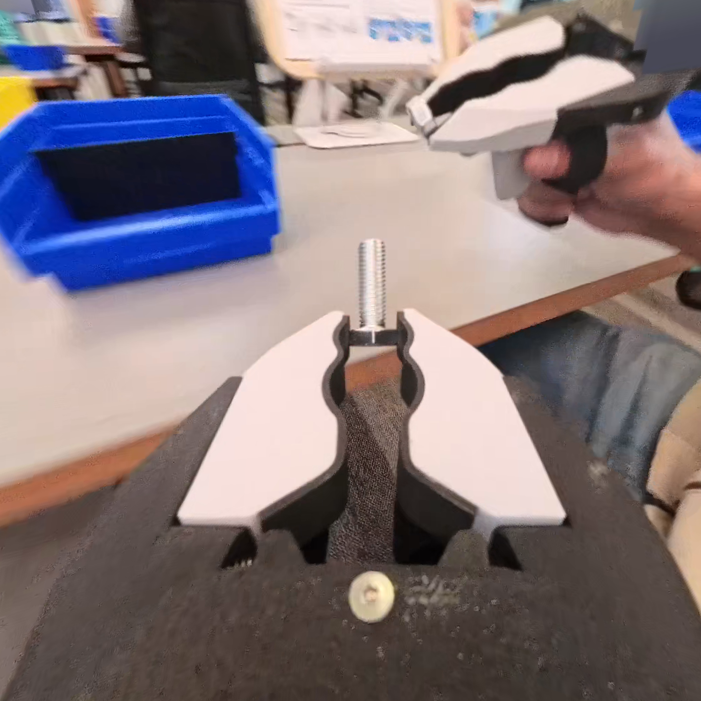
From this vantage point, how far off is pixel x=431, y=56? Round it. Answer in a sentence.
The distance between the camera and pixel x=431, y=56 comes out to 0.62 meters.
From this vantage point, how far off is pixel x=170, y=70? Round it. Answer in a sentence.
The distance between the camera and pixel x=170, y=70 comes out to 1.64 meters.
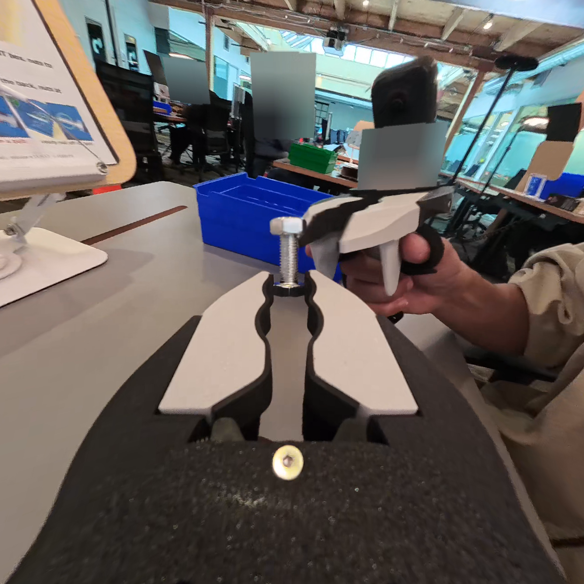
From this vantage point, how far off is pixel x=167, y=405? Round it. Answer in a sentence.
The distance between the camera and pixel x=167, y=405 comes out to 0.06 meters.
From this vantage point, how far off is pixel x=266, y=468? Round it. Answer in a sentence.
The distance between the camera and pixel x=266, y=468 comes out to 0.05 meters.
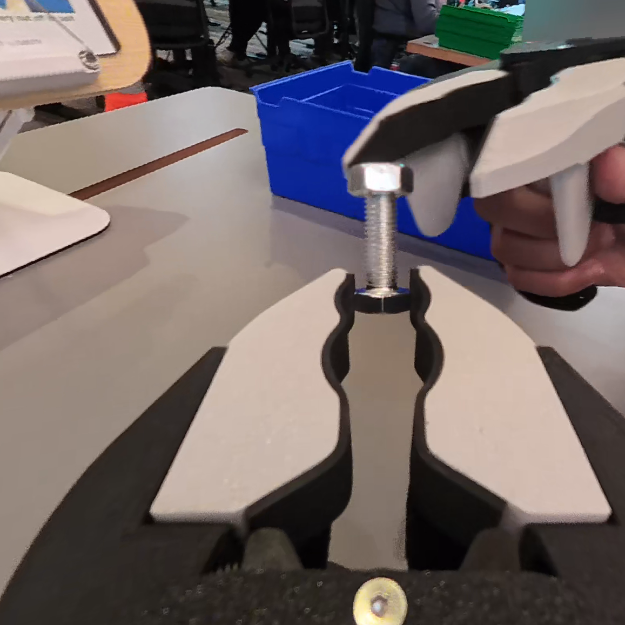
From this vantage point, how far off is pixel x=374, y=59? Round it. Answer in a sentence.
The distance between the camera and pixel x=374, y=59 comes out to 2.04 meters.
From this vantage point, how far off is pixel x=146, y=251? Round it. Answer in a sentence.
The distance between the camera and pixel x=146, y=251 comes out to 0.38 meters.
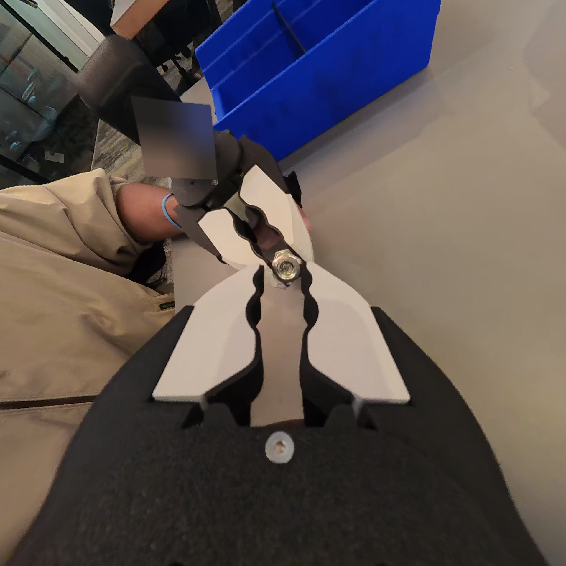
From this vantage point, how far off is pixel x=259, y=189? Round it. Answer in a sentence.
The distance between the camera and pixel x=259, y=189 comes out to 0.18 meters.
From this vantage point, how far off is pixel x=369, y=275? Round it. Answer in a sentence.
The distance between the camera and pixel x=369, y=275 comes out to 0.25 meters.
